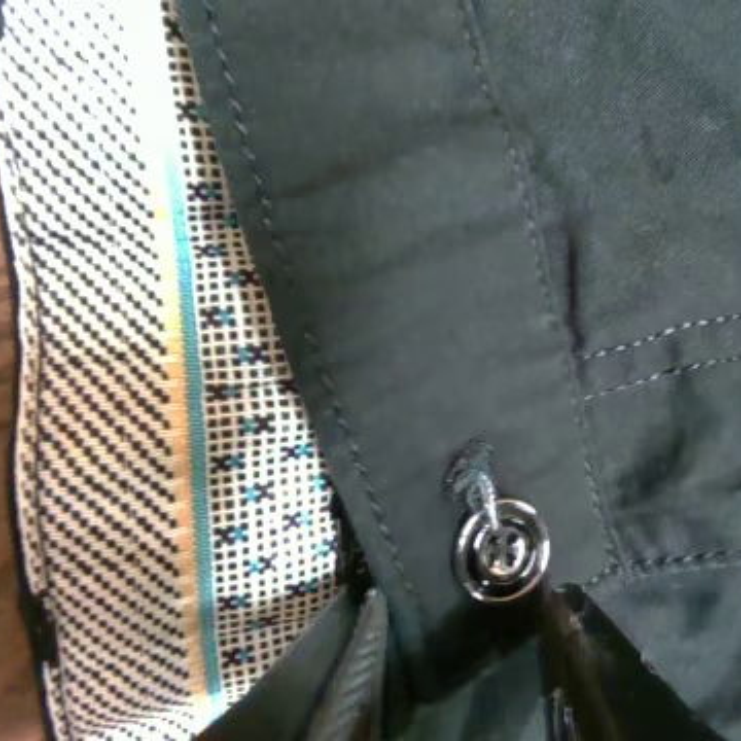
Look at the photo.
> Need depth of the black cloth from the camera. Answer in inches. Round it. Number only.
5
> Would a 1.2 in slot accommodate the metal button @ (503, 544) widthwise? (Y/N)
Y
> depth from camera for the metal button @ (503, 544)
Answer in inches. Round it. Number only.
4
